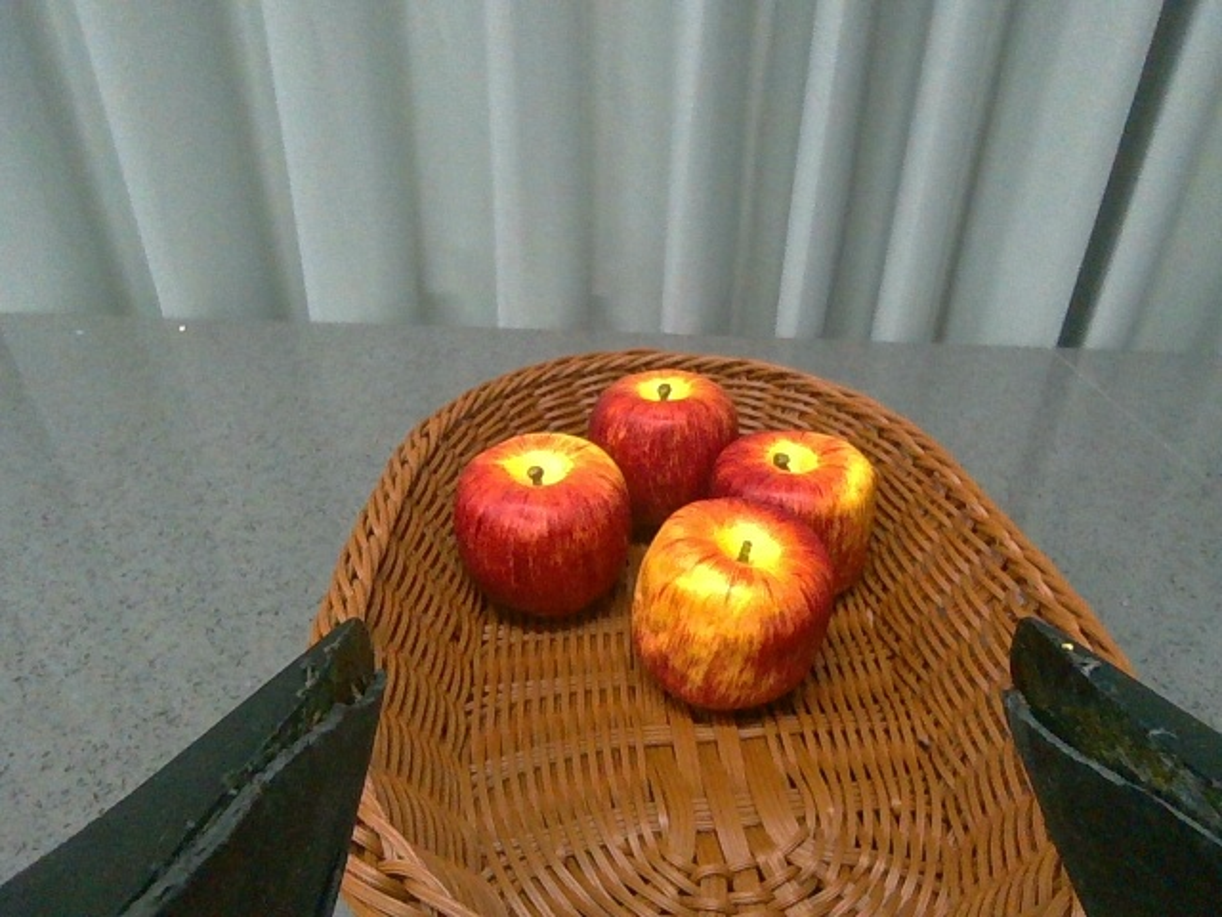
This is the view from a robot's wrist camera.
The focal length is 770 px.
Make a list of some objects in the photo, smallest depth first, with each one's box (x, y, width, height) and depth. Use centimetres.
- red apple: [632, 499, 202, 212], 24.3 cm
- wicker basket: [313, 352, 814, 565], 25.0 cm
- red apple: [454, 432, 176, 183], 27.7 cm
- red apple: [710, 432, 166, 162], 29.7 cm
- red apple: [588, 369, 149, 158], 32.9 cm
- white curtain: [0, 0, 1222, 350], 59.8 cm

